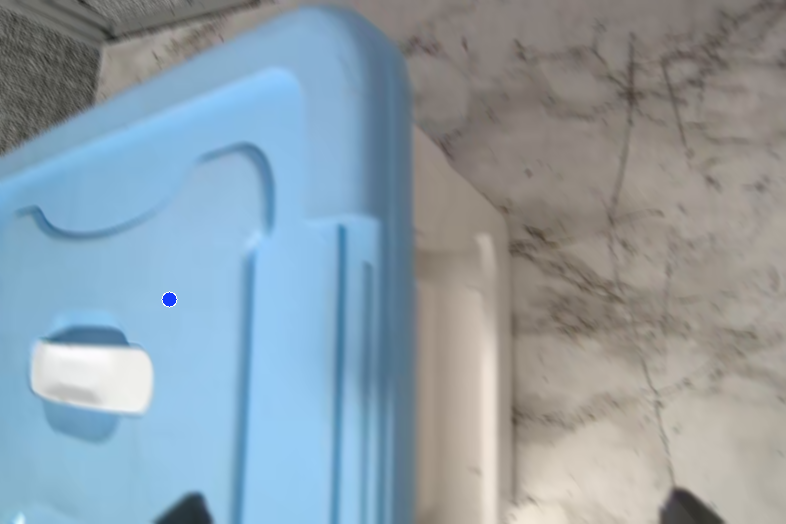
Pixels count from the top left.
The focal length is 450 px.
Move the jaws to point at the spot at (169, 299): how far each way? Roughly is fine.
10 cm to the left and 0 cm up to line up with the spot at (169, 299).

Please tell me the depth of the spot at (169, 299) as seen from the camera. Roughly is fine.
It's about 17 cm away.

